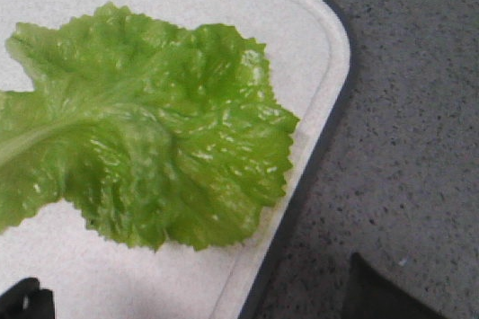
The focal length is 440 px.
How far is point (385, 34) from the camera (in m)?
0.238
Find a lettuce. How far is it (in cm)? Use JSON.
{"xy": [152, 124], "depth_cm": 17.3}
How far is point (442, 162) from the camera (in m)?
0.221
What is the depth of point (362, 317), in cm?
10.4
